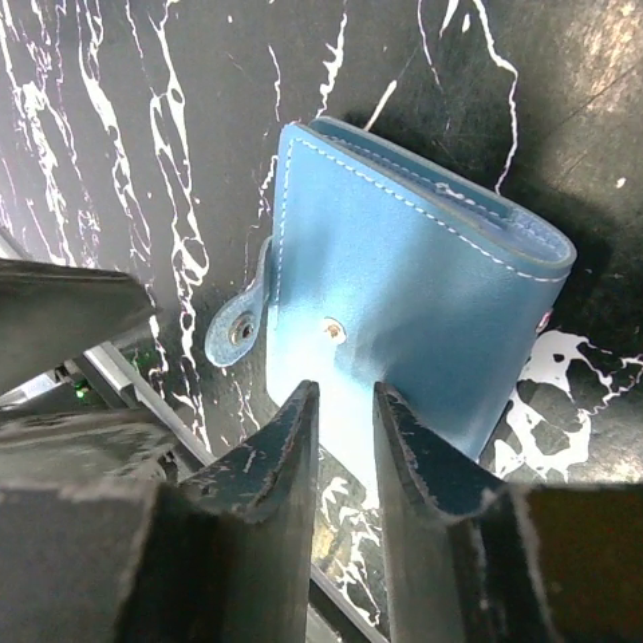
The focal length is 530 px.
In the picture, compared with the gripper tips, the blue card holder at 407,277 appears higher.
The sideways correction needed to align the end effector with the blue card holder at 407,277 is 1.4 centimetres right.
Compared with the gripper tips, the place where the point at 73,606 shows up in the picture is lower.
